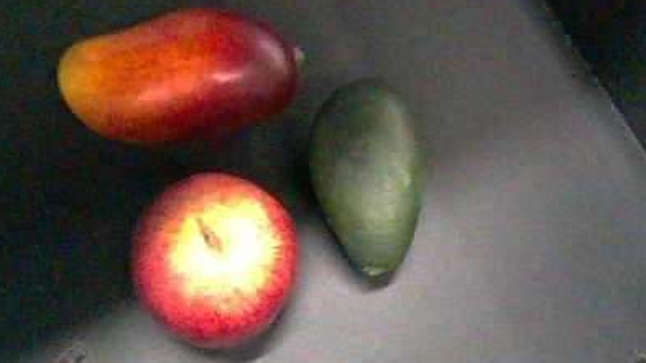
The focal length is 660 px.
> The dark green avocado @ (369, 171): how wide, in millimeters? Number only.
55
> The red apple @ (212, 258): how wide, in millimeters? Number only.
71
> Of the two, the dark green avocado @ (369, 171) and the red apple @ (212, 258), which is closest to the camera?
red apple
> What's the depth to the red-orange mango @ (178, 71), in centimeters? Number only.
32.0
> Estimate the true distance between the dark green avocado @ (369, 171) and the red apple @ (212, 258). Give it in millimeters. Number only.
96
